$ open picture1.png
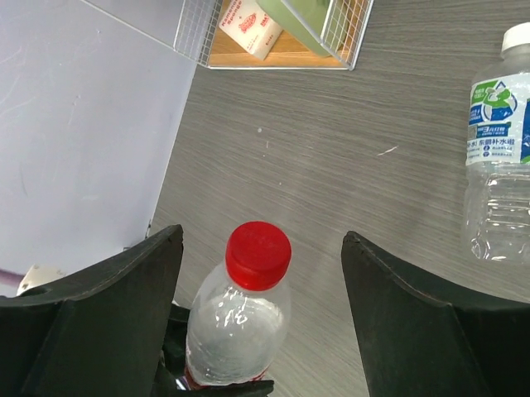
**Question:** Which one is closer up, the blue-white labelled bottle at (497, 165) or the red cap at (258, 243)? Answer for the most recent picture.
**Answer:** the red cap

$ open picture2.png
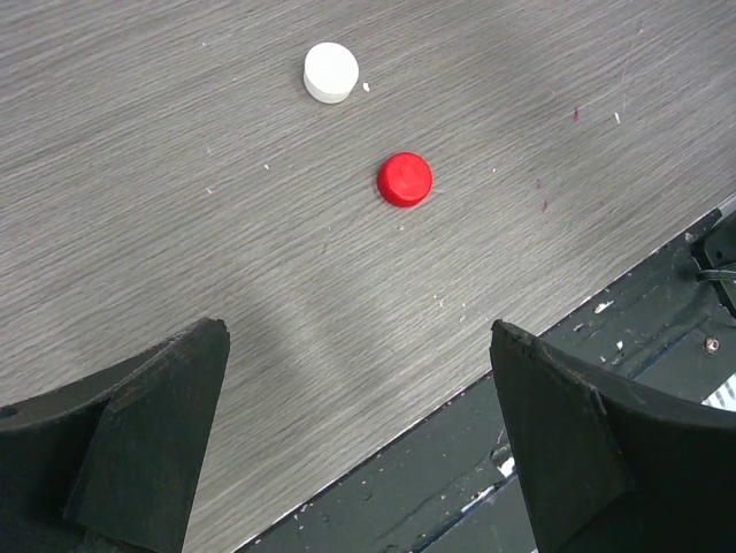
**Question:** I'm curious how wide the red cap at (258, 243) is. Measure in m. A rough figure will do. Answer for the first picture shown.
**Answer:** 0.03 metres

